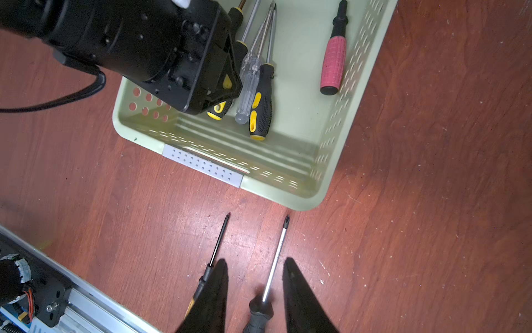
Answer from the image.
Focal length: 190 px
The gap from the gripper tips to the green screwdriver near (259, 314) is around 161 millimeters.
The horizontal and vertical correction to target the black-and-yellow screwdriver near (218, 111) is 52 millimeters left and 41 millimeters up.
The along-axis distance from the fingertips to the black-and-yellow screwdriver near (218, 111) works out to 166 millimeters.
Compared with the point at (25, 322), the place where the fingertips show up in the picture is higher.
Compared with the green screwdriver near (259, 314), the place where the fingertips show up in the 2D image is higher.
